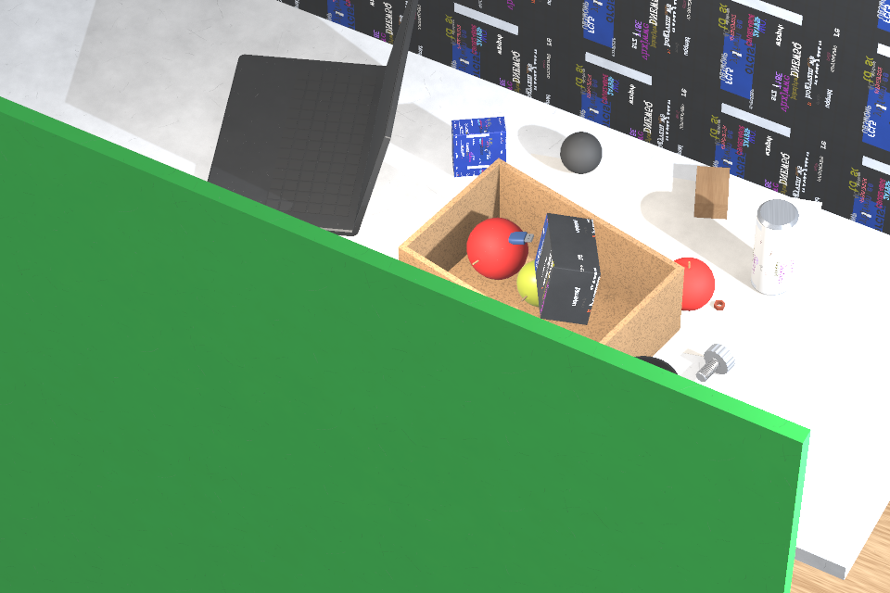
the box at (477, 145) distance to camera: 386cm
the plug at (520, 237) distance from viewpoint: 370cm
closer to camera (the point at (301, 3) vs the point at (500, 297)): the point at (500, 297)
